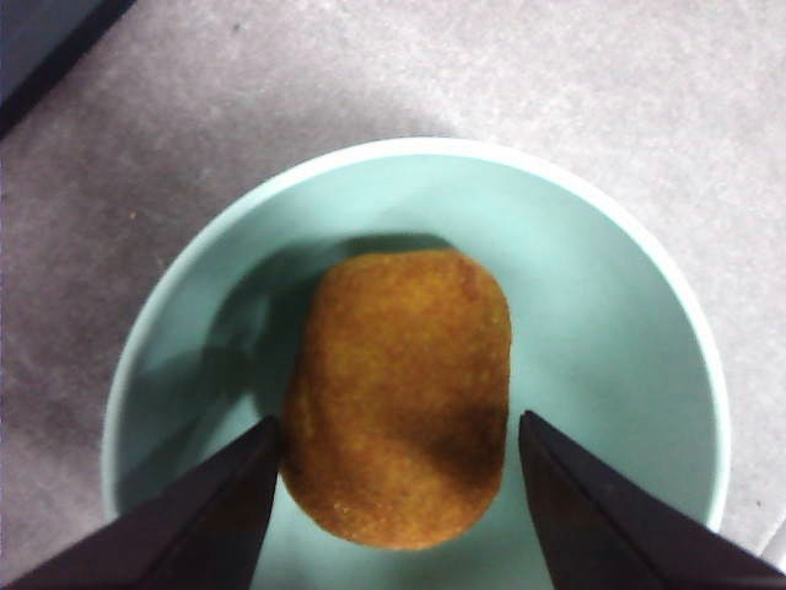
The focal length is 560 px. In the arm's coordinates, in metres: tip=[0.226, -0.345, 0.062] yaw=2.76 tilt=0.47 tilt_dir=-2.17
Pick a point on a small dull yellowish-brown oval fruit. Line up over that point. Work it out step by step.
Small dull yellowish-brown oval fruit: at (399, 398)
Where the gripper would land: (406, 429)
Error right in the image ≈ -0.003 m
Error up in the image ≈ 0.007 m
Image right, in the arm's axes = (cos(yaw), sin(yaw)) = (cos(2.76), sin(2.76)) = (-0.928, 0.372)
Image up, in the arm's axes = (-sin(yaw), cos(yaw)) = (-0.372, -0.928)
Move = error right × image right + error up × image up = -0.003 × (-0.928, 0.372) + 0.007 × (-0.372, -0.928) = (0.000, -0.008) m
Target = tip + move = (0.226, -0.345) + (0.000, -0.008) = (0.226, -0.353) m
Length of the move = √(0.000² + (-0.008)²) = 0.008 m
Lined up already (within 0.02 m)? 0.008 < 0.02, so yes
